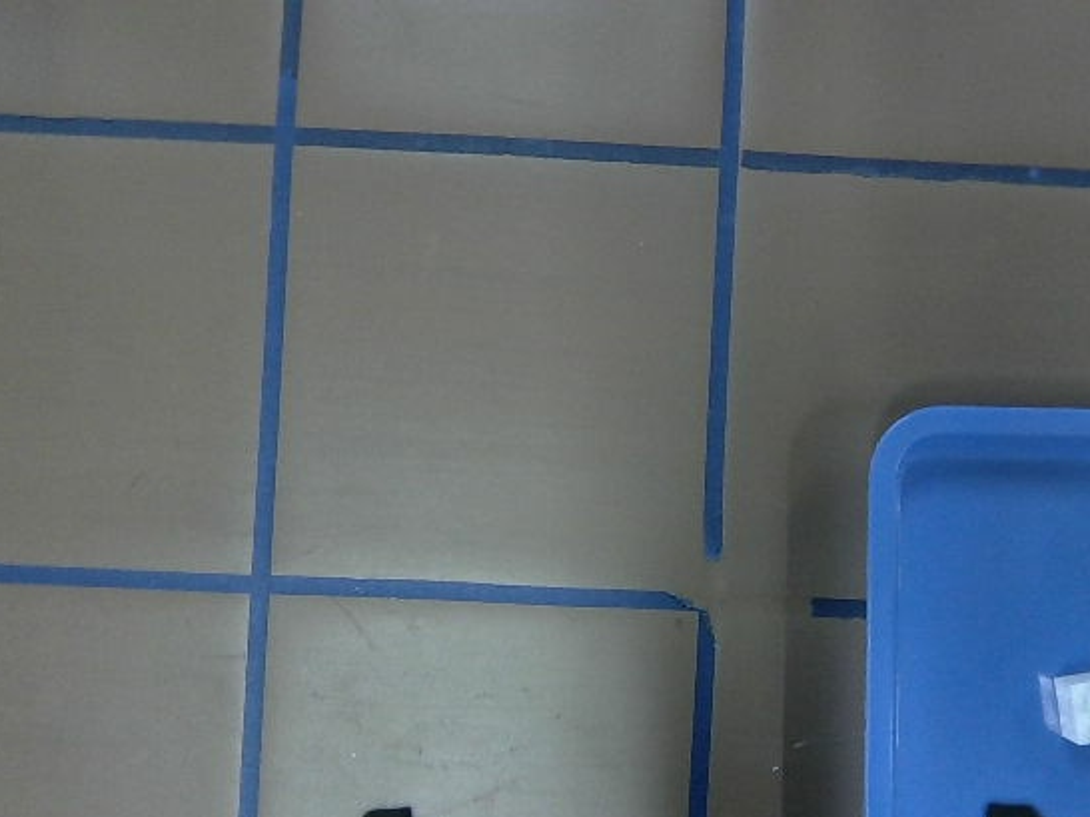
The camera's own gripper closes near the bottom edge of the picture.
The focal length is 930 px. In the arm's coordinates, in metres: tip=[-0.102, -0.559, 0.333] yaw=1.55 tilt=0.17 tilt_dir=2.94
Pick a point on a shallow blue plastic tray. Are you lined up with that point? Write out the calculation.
Shallow blue plastic tray: at (1051, 540)
Spot straight below the gripper: (642, 623)
Error right in the image ~ 0.222 m
Error up in the image ~ 0.041 m
Image right, in the arm's axes = (cos(yaw), sin(yaw)) = (cos(1.55), sin(1.55)) = (0.021, 1.000)
Image up, in the arm's axes = (-sin(yaw), cos(yaw)) = (-1.000, 0.021)
Move = error right * image right + error up * image up = 0.222 * (0.021, 1.000) + 0.041 * (-1.000, 0.021) = (-0.036, 0.223) m
Goal = tip + move = (-0.102, -0.559) + (-0.036, 0.223) = (-0.138, -0.336) m
Distance to move = sqrt((-0.036)**2 + 0.223**2) = 0.226 m
Lined up (within 0.02 m)? 0.226 >= 0.02, so no
